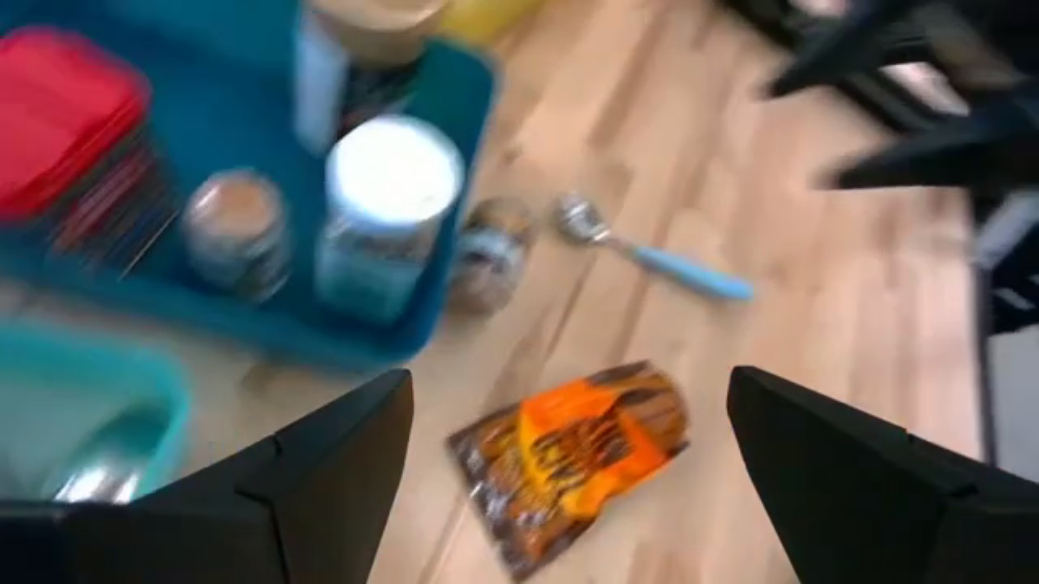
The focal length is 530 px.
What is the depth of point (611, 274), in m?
0.35
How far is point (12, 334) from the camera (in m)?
0.18
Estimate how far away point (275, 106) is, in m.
0.31
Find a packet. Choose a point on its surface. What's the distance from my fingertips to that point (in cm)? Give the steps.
Where the fingertips would meet: at (572, 388), depth ≈ 11.0 cm
Packet: at (569, 459), depth ≈ 27.4 cm
Ahead = object depth - fingertip depth = 27.4 - 11.0 = 16.4 cm
Right of the fingertips ≈ 1.3 cm
Down from the fingertips ≈ 6.6 cm
Total distance = √(ahead² + right² + down²) = √(16.4² + 1.3² + 6.6²) = 17.7 cm
